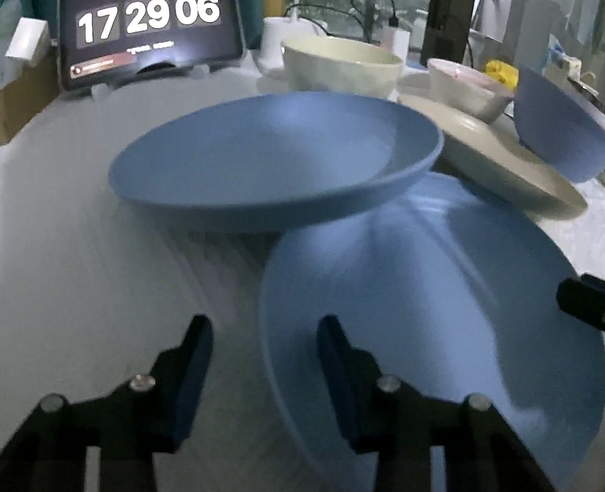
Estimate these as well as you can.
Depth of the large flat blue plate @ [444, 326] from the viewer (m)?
0.137 m
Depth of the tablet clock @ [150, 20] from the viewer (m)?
0.289 m
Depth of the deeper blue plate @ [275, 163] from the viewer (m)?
0.203 m
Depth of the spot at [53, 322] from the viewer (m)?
0.112 m
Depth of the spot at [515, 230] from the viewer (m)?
0.169 m
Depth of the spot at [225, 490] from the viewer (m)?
0.083 m
